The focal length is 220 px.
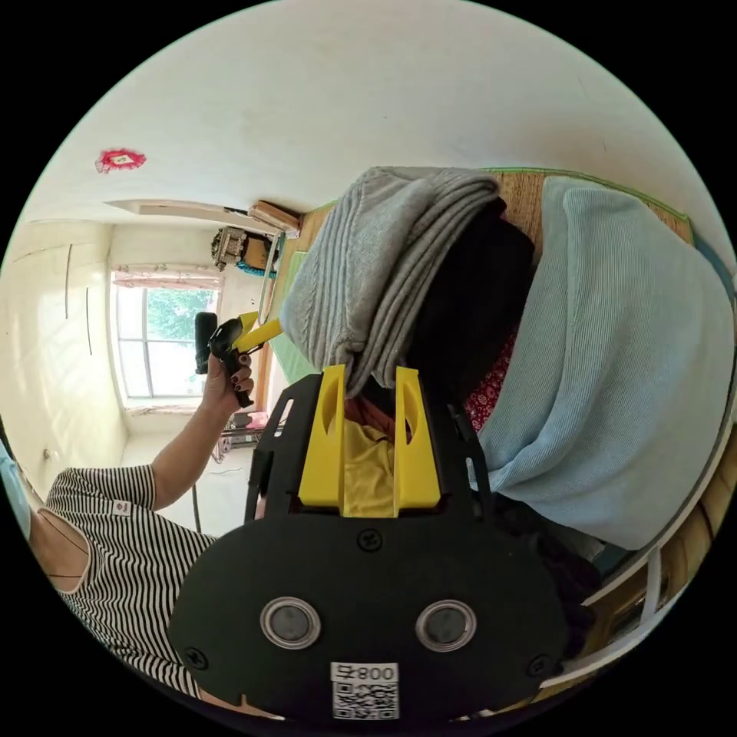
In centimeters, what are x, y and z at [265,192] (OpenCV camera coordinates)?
(-52.8, -90.0, 75.6)

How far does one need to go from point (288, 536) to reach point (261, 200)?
145.6 cm

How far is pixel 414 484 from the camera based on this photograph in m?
0.06

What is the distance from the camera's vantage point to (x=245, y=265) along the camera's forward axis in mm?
2222

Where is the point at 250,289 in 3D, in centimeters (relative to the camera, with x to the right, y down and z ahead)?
(-183.7, -130.5, 281.2)

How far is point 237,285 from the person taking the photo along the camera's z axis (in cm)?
266.5

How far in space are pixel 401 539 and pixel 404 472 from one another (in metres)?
0.02

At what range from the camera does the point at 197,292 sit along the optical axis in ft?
7.86

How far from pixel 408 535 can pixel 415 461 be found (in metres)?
0.03

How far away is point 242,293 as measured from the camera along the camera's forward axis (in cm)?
277.2

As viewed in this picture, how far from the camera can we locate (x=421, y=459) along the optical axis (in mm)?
71

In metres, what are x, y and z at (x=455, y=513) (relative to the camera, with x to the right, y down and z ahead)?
(0.024, 0.040, 0.054)

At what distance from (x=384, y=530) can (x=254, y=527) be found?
0.04 metres

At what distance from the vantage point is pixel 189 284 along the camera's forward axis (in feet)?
7.33

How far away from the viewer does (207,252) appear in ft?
7.34

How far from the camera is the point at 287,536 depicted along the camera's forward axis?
0.146ft
